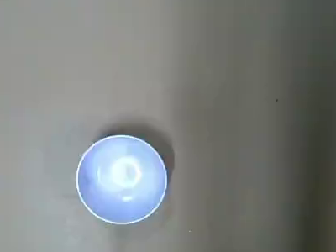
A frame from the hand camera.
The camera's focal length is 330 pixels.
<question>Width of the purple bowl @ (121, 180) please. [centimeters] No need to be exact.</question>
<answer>14 cm</answer>
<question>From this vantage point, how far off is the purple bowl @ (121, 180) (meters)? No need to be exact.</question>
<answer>0.54 m</answer>
